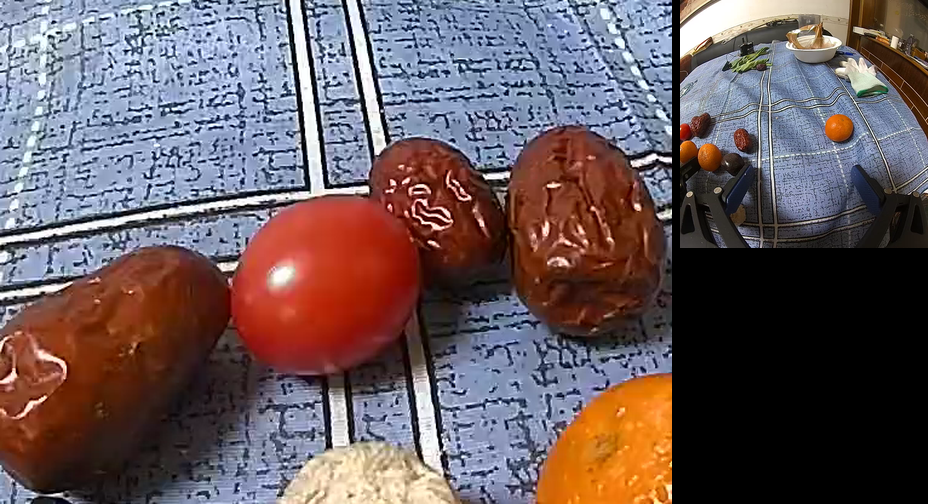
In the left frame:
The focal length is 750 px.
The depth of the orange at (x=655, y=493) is 9 centimeters.
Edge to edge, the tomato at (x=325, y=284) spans 3 centimeters.
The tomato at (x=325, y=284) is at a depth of 11 centimeters.
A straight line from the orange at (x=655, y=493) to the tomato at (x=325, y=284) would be 6 centimeters long.
